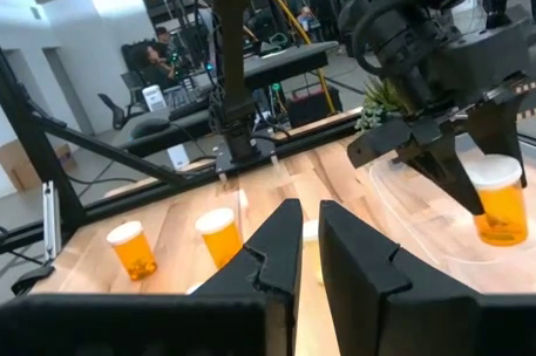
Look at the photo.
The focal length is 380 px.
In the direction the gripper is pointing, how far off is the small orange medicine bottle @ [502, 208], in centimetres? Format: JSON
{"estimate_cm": 16.9}
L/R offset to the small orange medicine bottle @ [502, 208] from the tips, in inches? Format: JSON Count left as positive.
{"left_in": -6.6}
